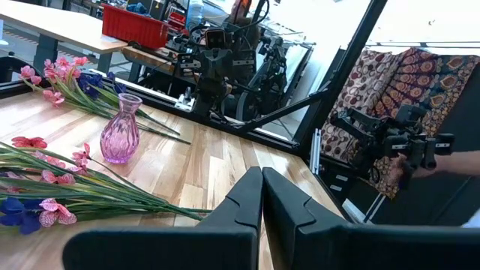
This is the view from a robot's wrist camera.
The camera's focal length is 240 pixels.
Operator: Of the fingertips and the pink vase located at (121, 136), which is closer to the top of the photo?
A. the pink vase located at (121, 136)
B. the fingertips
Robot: A. the pink vase located at (121, 136)
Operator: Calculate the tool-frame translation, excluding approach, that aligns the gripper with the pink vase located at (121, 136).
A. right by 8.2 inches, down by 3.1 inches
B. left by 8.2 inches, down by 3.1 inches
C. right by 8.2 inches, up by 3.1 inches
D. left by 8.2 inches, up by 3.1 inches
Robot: B. left by 8.2 inches, down by 3.1 inches
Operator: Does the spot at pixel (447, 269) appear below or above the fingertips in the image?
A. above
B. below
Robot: B. below
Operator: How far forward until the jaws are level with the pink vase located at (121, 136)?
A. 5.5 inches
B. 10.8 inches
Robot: B. 10.8 inches
